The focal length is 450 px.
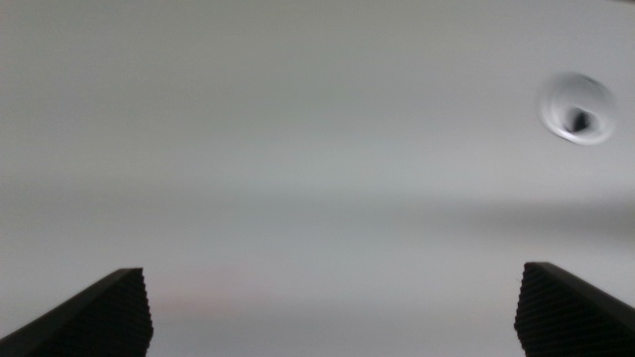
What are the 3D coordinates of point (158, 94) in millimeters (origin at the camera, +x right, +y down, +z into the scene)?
(-111, -58, 315)

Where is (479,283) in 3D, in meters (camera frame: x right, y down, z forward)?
(0.118, 0.077, 0.327)

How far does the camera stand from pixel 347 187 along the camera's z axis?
323 millimetres

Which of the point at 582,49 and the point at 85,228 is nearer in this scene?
the point at 85,228

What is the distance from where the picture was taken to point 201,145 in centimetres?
31.3

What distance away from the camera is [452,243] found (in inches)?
12.89

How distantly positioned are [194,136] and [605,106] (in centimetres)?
31.4

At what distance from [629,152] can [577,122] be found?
4.7 centimetres

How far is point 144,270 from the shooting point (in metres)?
0.30

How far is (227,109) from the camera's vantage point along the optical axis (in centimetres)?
31.9

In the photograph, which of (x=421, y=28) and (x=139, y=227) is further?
(x=421, y=28)

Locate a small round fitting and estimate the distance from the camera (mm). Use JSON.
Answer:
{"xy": [575, 110], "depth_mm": 351}

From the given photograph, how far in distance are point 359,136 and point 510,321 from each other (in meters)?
0.17

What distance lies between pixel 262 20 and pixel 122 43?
100mm

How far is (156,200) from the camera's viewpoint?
12.05 inches

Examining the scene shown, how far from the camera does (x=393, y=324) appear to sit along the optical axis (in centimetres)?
31.7

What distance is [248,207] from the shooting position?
1.025 ft

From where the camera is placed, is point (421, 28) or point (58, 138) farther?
point (421, 28)
